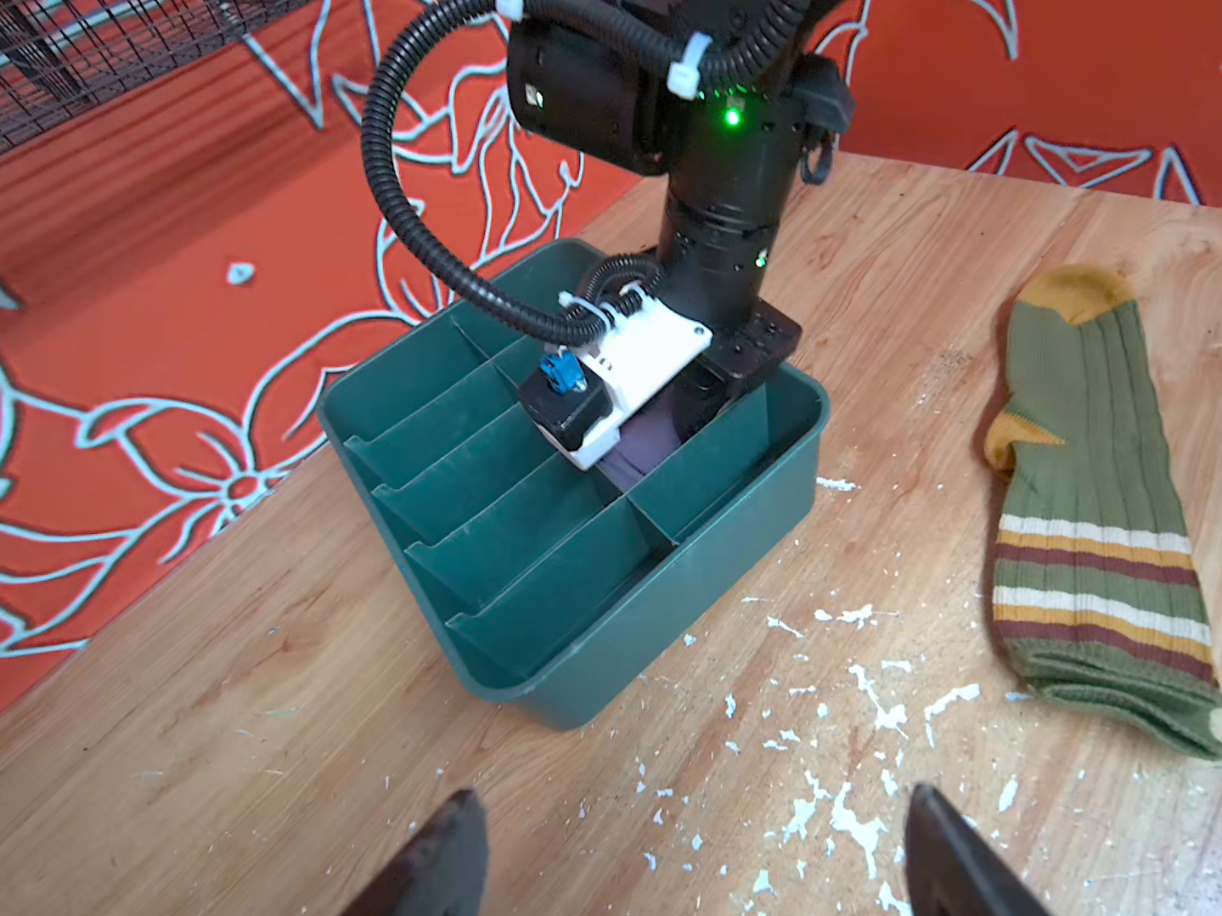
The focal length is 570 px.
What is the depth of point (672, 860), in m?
0.280
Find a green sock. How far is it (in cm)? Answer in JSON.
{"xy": [1095, 603], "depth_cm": 29.6}
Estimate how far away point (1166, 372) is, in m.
0.380
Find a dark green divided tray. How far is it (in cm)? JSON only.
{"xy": [563, 575], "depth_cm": 31.6}
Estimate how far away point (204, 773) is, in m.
0.360
